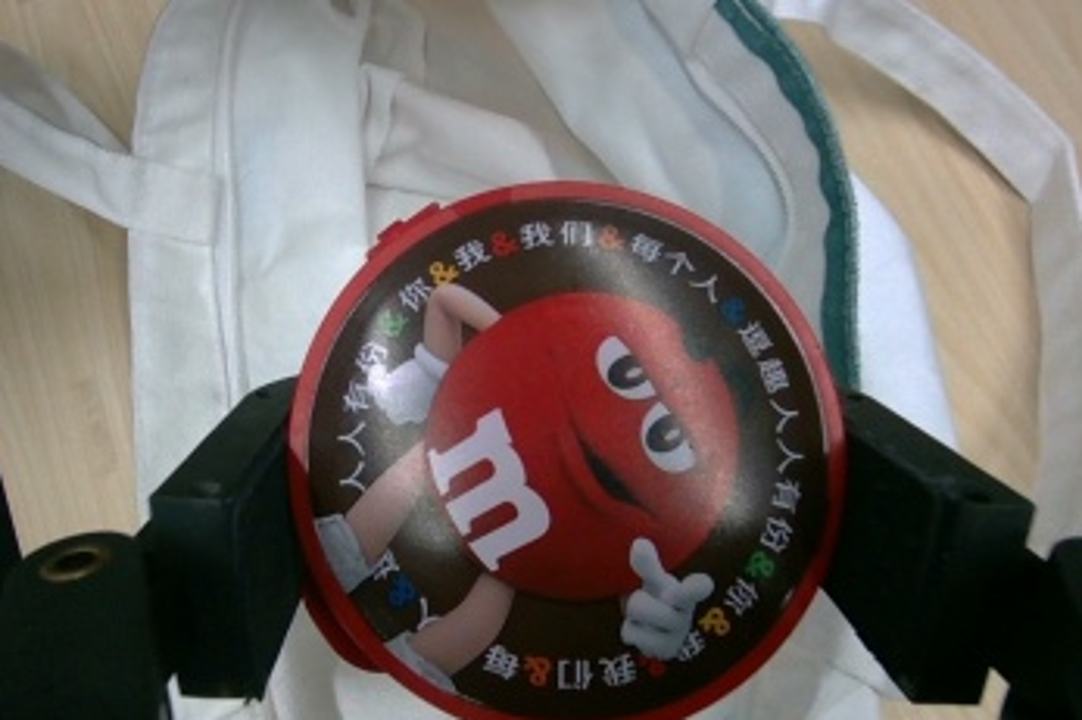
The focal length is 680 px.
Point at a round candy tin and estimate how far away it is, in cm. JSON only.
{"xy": [569, 428], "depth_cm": 6.9}
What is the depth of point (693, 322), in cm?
7.0
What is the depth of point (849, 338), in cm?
16.2
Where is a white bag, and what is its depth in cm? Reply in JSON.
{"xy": [335, 113], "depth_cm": 24.6}
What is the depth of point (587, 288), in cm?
7.0
